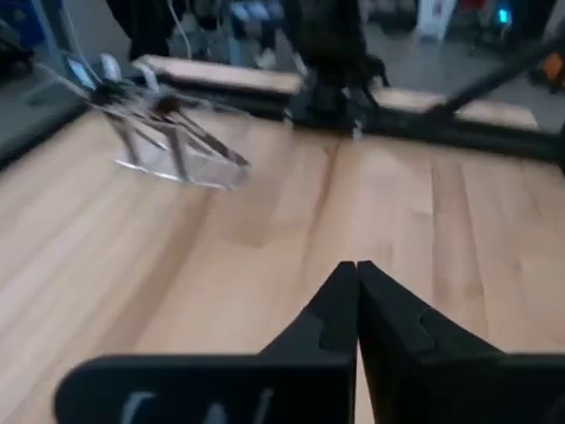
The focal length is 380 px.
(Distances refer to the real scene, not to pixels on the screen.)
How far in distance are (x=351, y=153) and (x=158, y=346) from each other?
36.0 centimetres

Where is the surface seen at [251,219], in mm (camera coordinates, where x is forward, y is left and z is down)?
(441, 34, 9)

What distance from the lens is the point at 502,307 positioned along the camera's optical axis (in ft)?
1.14

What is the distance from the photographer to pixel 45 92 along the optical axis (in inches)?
101.81

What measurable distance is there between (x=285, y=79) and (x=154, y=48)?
1520 mm

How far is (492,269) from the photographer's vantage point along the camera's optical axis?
38.3cm

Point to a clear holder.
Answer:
(184,166)

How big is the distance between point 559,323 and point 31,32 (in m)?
3.52

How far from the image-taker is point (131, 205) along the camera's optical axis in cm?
46.1

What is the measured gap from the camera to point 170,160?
523 millimetres

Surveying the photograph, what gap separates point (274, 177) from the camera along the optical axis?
502 millimetres

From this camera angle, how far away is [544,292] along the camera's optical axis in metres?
0.36

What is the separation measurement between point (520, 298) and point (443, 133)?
0.953 ft

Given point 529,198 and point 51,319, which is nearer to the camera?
point 51,319

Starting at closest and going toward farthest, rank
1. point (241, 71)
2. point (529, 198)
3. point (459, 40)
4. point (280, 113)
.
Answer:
1. point (529, 198)
2. point (280, 113)
3. point (241, 71)
4. point (459, 40)

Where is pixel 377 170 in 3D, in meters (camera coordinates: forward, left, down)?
(0.518, -0.132, -0.058)

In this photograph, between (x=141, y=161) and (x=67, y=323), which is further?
(x=141, y=161)

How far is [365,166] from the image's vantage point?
20.58 inches
